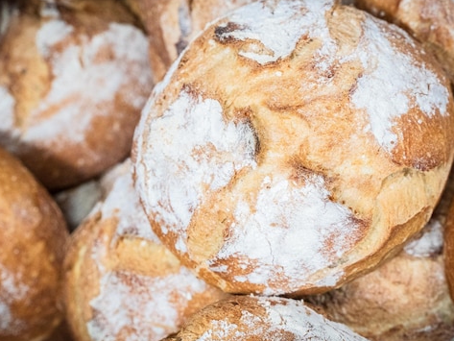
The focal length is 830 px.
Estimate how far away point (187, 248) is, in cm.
50.6
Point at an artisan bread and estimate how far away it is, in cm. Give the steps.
Location: (294, 146)
Opposite edges: (150, 215), (443, 77)
Size in pixels = sqrt((443 - 150)^2 + (215 - 77)^2) = 324 px
Actual size: about 19.0 cm
Distance from the camera = focal length * actual size / size in pixels = 830 * 19.0 / 324 = 48.7 cm
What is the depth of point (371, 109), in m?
0.475
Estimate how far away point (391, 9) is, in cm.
54.7
